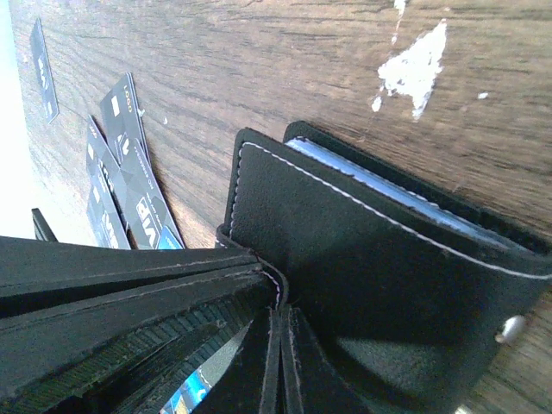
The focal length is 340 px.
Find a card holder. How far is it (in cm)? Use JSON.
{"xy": [405, 297], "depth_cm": 7.1}
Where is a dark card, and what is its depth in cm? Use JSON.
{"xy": [139, 194], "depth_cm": 19.7}
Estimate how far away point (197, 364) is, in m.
0.093
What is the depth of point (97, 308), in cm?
6.9
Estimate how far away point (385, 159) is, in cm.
8.5
